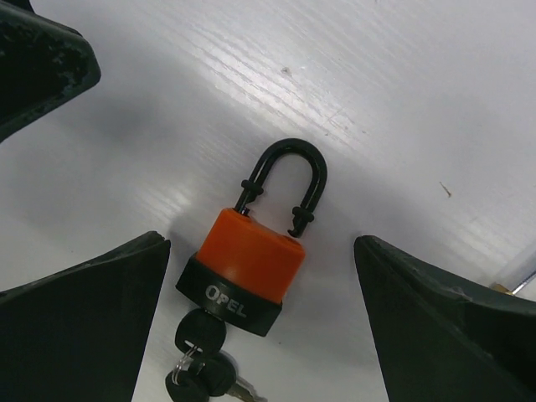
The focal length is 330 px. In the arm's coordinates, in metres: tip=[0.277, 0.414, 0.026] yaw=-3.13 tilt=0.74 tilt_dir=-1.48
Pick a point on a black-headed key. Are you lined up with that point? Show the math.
Black-headed key: at (188, 389)
Spot straight below the gripper: (260, 239)
Offset right in the picture ≈ -0.036 m
Offset up in the picture ≈ -0.079 m
Picture right, in the arm's axes = (cos(yaw), sin(yaw)) = (cos(-3.13), sin(-3.13)) = (-1.000, -0.012)
Picture up, in the arm's axes = (-sin(yaw), cos(yaw)) = (0.012, -1.000)
Move = offset right × picture right + offset up × picture up = -0.036 × (-1.000, -0.012) + (-0.079) × (0.012, -1.000) = (0.035, 0.079) m
Target = tip + move = (0.277, 0.414) + (0.035, 0.079) = (0.312, 0.493) m
Length of the move = √(0.035² + 0.079²) = 0.086 m
Lined up (within 0.02 m)? 0.086 ≥ 0.02, so no
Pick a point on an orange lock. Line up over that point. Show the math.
Orange lock: at (239, 276)
Spot straight below the gripper: (260, 239)
Offset right in the picture ≈ -0.008 m
Offset up in the picture ≈ -0.013 m
Picture right, in the arm's axes = (cos(yaw), sin(yaw)) = (cos(-3.13), sin(-3.13)) = (-1.000, -0.012)
Picture up, in the arm's axes = (-sin(yaw), cos(yaw)) = (0.012, -1.000)
Move = offset right × picture right + offset up × picture up = -0.008 × (-1.000, -0.012) + (-0.013) × (0.012, -1.000) = (0.008, 0.013) m
Target = tip + move = (0.277, 0.414) + (0.008, 0.013) = (0.285, 0.427) m
Length of the move = √(0.008² + 0.013²) = 0.015 m
Lined up already (within 0.02 m)? 0.015 < 0.02, so yes
